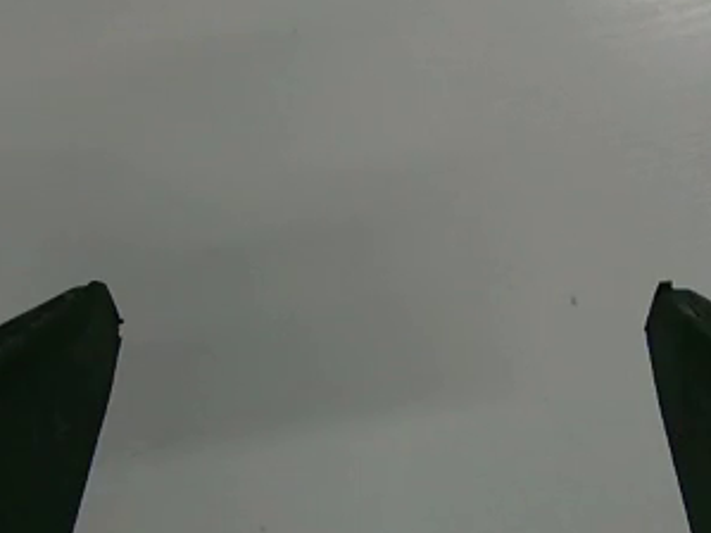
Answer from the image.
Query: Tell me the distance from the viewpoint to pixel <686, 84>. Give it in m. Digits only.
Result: 0.297
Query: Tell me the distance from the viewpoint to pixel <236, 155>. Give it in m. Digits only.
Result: 0.327
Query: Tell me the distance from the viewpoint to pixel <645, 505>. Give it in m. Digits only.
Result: 0.337
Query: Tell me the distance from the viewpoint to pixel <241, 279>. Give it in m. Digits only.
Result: 0.338
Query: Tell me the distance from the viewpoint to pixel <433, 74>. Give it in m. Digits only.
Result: 0.309
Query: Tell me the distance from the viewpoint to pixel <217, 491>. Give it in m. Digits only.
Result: 0.361
